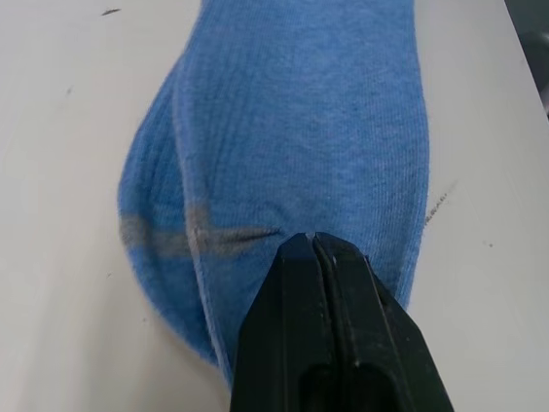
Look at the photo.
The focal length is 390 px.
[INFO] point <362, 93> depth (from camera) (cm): 11.9
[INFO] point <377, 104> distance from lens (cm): 11.8
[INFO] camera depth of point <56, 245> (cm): 11.0
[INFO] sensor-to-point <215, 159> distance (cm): 10.2
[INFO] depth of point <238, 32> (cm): 12.1
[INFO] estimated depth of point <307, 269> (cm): 7.3
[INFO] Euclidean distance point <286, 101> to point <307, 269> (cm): 5.9
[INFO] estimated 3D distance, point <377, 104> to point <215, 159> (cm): 5.3
